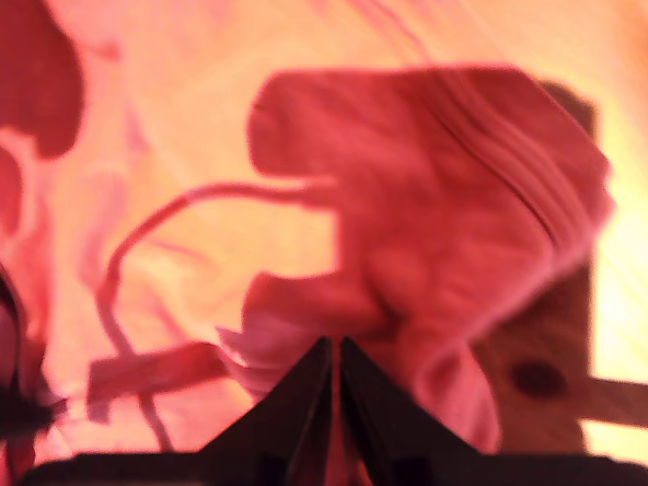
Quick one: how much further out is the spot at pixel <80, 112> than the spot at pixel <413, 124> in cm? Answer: 4.1 cm
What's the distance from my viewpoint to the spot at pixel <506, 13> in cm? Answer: 14.4 cm
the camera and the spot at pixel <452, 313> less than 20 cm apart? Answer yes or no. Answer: Yes
